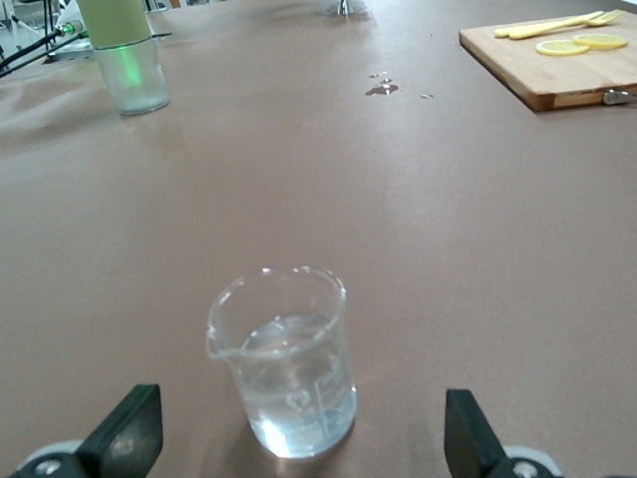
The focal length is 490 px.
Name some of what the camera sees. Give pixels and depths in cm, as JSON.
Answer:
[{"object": "cup", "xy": [283, 361], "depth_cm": 15.9}]

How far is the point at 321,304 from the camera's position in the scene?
232 mm

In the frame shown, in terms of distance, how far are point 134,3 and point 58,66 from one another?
1.652ft

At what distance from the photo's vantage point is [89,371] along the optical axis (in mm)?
242

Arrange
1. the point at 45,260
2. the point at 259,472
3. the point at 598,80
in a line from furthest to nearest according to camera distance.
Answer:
the point at 598,80
the point at 45,260
the point at 259,472

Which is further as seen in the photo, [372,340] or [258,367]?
[372,340]

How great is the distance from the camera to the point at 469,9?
92.6 cm

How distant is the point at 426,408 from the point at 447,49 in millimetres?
611

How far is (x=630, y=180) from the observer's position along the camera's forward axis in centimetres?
31.4

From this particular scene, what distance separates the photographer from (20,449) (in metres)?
0.209

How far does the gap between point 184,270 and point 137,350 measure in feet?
0.218

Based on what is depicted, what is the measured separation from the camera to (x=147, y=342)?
0.833ft

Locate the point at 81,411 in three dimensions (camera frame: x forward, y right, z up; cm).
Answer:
(22.1, -10.5, -7.6)

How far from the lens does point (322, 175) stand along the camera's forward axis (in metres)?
0.387

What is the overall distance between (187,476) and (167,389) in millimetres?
48

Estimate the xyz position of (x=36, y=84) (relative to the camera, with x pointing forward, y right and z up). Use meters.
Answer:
(0.854, -0.492, 0.271)

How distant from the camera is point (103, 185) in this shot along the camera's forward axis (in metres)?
0.436

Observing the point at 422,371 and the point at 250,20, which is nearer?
the point at 422,371
